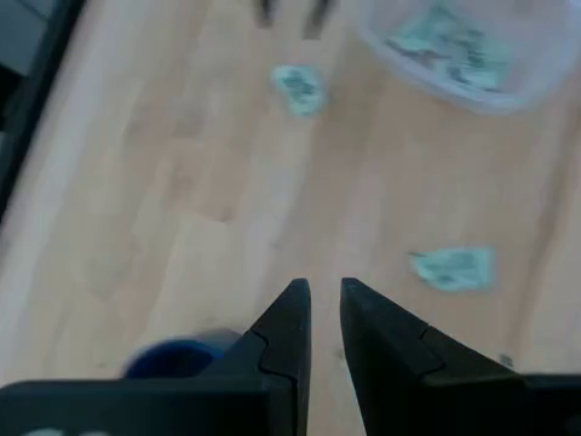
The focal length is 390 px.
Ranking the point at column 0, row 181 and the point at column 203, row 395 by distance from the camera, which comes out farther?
point at column 0, row 181
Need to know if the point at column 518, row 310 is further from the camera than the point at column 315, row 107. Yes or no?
no
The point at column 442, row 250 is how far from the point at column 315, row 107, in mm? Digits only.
158
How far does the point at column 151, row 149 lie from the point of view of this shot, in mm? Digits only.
375
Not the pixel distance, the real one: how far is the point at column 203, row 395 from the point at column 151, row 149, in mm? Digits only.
372
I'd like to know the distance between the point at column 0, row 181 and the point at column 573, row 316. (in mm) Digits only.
522
